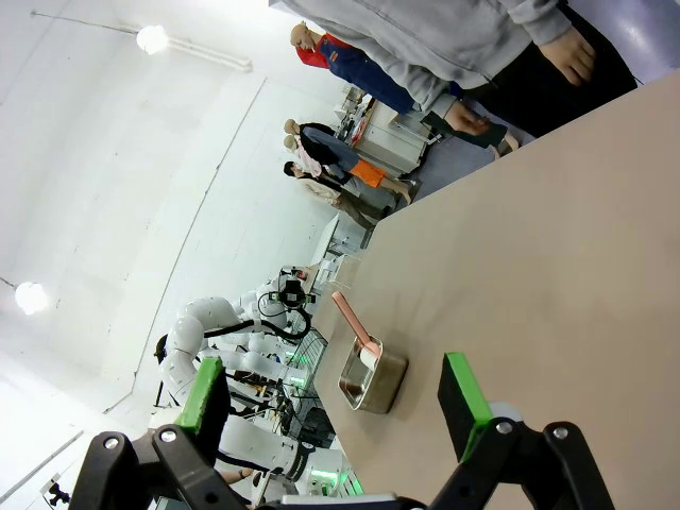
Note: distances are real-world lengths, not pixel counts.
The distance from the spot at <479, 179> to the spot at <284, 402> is 2.0 m.
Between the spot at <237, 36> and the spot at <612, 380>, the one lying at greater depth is the spot at <237, 36>.
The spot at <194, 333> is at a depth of 1.1 m.
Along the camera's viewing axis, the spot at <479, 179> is 0.6 m out.
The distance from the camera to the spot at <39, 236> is 3.7 m.
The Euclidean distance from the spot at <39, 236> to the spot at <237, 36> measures 3.4 m.
